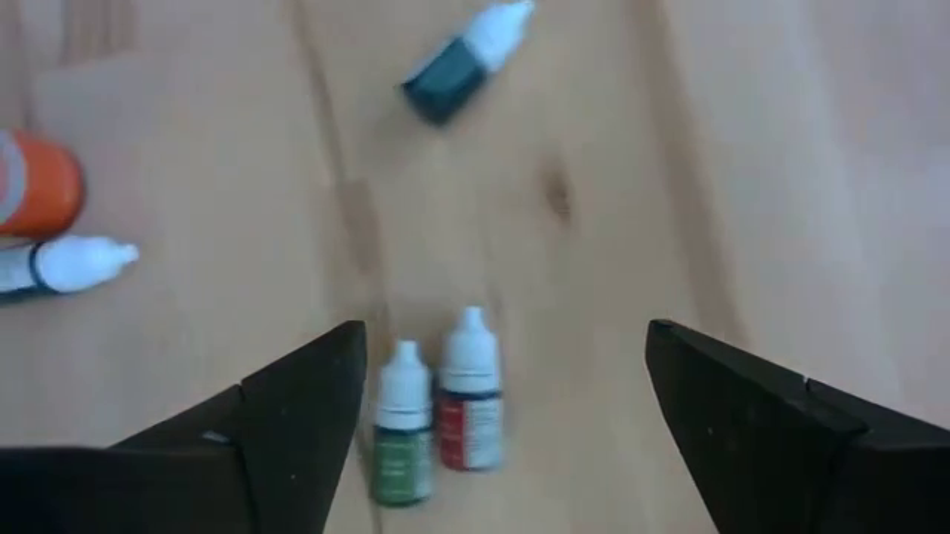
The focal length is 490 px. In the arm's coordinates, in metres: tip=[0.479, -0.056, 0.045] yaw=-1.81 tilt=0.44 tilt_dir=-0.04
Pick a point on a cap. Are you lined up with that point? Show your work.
Cap: pixel (404, 402)
Spot straight below the gripper: (519, 333)
Offset right in the picture ≈ -0.036 m
Offset up in the picture ≈ -0.021 m
Picture right, in the arm's axes = (cos(yaw), sin(yaw)) = (cos(-1.81), sin(-1.81)) = (-0.237, -0.972)
Picture up, in the arm's axes = (-sin(yaw), cos(yaw)) = (0.972, -0.237)
Move = offset right · picture right + offset up · picture up = -0.036 · (-0.237, -0.972) + (-0.021) · (0.972, -0.237) = (-0.012, 0.040) m
Target = tip + move = (0.479, -0.056) + (-0.012, 0.040) = (0.467, -0.016) m
Distance to move = √((-0.012)² + 0.040²) = 0.042 m
Lined up (within 0.02 m)? 0.042 ≥ 0.02, so no
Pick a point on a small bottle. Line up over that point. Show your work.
Small bottle: pixel (450, 76)
Spot straight below the gripper: (519, 333)
Offset right in the picture ≈ -0.020 m
Offset up in the picture ≈ 0.079 m
Picture right, in the arm's axes = (cos(yaw), sin(yaw)) = (cos(-1.81), sin(-1.81)) = (-0.237, -0.972)
Picture up, in the arm's axes = (-sin(yaw), cos(yaw)) = (0.972, -0.237)
Move = offset right · picture right + offset up · picture up = -0.020 · (-0.237, -0.972) + 0.079 · (0.972, -0.237) = (0.082, 0.001) m
Target = tip + move = (0.479, -0.056) + (0.082, 0.001) = (0.561, -0.055) m
Distance to move = √(0.082² + 0.001²) = 0.082 m
Lined up to begin with (within 0.02 m)? 0.082 ≥ 0.02, so no
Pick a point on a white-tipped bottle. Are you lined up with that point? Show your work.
White-tipped bottle: pixel (67, 264)
Spot straight below the gripper: (519, 333)
Offset right in the picture ≈ -0.143 m
Offset up in the picture ≈ 0.023 m
Picture right, in the arm's axes = (cos(yaw), sin(yaw)) = (cos(-1.81), sin(-1.81)) = (-0.237, -0.972)
Picture up, in the arm's axes = (-sin(yaw), cos(yaw)) = (0.972, -0.237)
Move = offset right · picture right + offset up · picture up = -0.143 · (-0.237, -0.972) + 0.023 · (0.972, -0.237) = (0.056, 0.134) m
Target = tip + move = (0.479, -0.056) + (0.056, 0.134) = (0.535, 0.078) m
Distance to move = √(0.056² + 0.134²) = 0.145 m
Lined up (within 0.02 m)? 0.145 ≥ 0.02, so no
